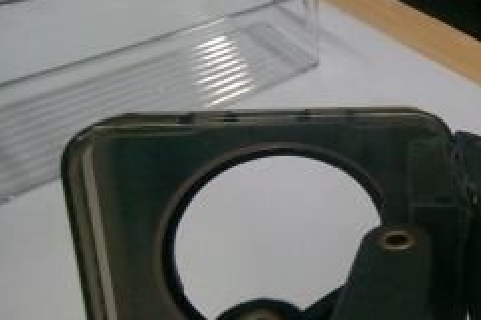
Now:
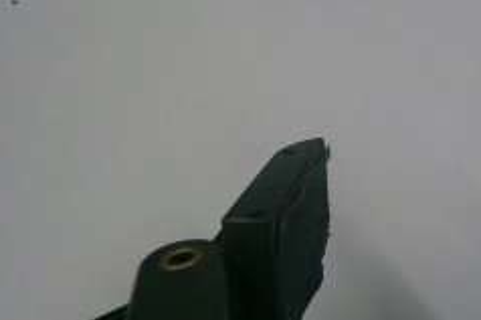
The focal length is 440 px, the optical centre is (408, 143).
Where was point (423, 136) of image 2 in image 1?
out of view
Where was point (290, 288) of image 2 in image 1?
on the gripper
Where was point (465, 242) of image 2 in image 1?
out of view
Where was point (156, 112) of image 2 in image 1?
out of view
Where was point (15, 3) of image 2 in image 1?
out of view
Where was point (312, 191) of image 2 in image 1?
on the gripper
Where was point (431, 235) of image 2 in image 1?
out of view
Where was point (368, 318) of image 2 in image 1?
out of view
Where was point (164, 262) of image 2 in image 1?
on the gripper
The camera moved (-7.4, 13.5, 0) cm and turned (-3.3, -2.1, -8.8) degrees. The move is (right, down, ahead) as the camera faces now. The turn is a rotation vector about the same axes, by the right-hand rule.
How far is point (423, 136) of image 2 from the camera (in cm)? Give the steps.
In image 1: out of view, so can't triangulate
Depth ≈ 17.8 cm
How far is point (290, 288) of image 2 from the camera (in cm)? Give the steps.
In image 1: it moves with the camera, so can't triangulate
Depth ≈ 7.3 cm
